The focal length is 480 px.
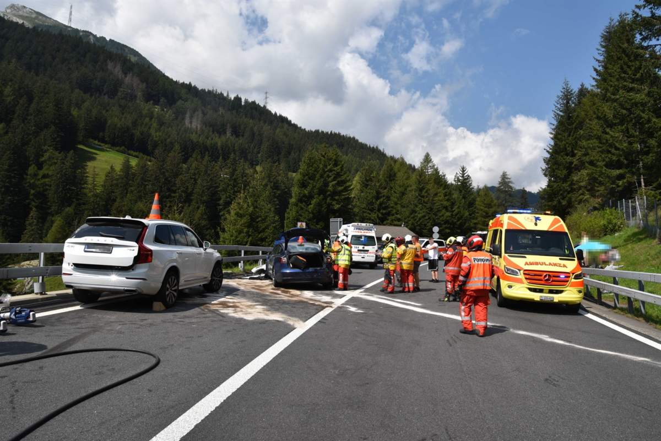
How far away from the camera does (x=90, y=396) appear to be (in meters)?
4.27

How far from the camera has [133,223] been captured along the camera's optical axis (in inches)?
358

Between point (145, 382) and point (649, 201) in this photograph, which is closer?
point (145, 382)

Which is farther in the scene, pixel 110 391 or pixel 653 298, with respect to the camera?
pixel 653 298

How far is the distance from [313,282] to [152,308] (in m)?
5.67

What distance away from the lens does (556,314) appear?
430 inches

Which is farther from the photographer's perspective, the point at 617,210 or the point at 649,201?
the point at 617,210

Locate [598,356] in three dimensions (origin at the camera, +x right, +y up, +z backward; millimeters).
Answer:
(3716, -1887, -6656)

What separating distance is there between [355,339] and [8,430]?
4.70 metres

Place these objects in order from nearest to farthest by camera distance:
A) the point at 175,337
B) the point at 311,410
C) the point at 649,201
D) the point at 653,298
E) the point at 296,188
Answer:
the point at 311,410 → the point at 175,337 → the point at 653,298 → the point at 649,201 → the point at 296,188

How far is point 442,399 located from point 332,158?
71.1 metres

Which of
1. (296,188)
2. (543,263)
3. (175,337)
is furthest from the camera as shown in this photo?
(296,188)

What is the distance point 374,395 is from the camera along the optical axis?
15.2 ft

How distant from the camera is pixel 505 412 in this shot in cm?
427

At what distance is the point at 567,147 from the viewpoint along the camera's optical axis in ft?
194

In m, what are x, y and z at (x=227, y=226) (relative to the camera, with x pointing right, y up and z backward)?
(-10.85, -0.58, -50.44)

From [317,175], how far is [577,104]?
37719 mm

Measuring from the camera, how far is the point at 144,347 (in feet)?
20.5

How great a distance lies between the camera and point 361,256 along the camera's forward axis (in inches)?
1124

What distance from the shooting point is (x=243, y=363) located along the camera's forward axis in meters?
5.62

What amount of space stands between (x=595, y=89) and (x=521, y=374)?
57321 mm

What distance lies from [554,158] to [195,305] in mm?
59631

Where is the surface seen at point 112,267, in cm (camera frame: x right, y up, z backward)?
(-390, -85, -857)
